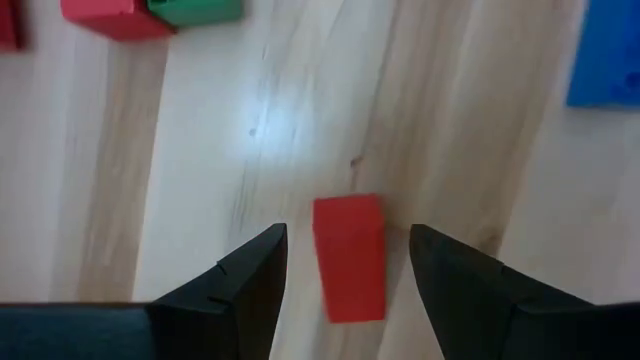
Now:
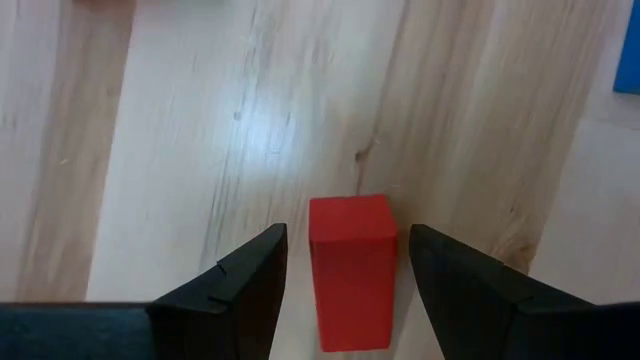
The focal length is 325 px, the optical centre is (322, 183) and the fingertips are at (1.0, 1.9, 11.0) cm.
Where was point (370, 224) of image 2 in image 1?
[362, 219]
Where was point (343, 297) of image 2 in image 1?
[342, 277]
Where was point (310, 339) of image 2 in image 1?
[316, 312]
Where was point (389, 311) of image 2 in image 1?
[380, 287]
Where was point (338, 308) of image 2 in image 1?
[339, 286]
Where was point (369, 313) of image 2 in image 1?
[364, 289]
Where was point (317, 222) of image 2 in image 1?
[319, 218]
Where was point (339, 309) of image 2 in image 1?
[339, 287]
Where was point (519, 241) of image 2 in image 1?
[488, 231]
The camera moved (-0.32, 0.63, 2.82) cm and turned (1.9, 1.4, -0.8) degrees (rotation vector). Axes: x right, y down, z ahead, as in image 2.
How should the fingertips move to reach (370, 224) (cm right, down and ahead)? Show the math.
Match in image 1: (362, 219)
Lens distortion: small
Corrected for the turn = (362, 219) rotated by (-1.9, -1.4, 0.8) degrees = (354, 230)
Parallax in x = 354 − 370 = -16 px
Pixels from centre = 354 − 322 = 32 px
Depth = (focal length × move right − pixels from centre × move ahead) / parallax = (325 × (-0.32) − 32 × 2.82) / (-16) = (-104 − 90.24) / (-16) = -194.24 / (-16) = 12.1 cm
Right of the camera = (x − centre x) × depth / focal length = (370 − 322) × 12.1 / 325 = 1.8 cm
Down from the camera = (y − centre y) × depth / focal length = (224 − 183) × 12.1 / 325 = 1.5 cm
Offset = (right, down, depth) − fingertips = (1.8, 1.5, 12.1) − (1.0, 1.9, 11.0) = (0.8, -0.4, 1.1) cm
Between the fingers? maybe
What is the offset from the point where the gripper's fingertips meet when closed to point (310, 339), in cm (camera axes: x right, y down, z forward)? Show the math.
Match in image 1: (316, 312)
Lens distortion: small, but there's too little parallax to triangulate reliably
Estimated depth ≈ 13.7 cm
Right of the camera = (x − centre x) × depth / focal length = (310 − 322) × 13.7 / 325 = -0.5 cm
Down from the camera = (y − centre y) × depth / focal length = (339 − 183) × 13.7 / 325 = 6.6 cm
Offset = (right, down, depth) − fingertips = (-0.5, 6.6, 13.7) − (1.0, 1.9, 11.0) = (-1.5, 4.7, 2.7) cm
Between the fingers? no
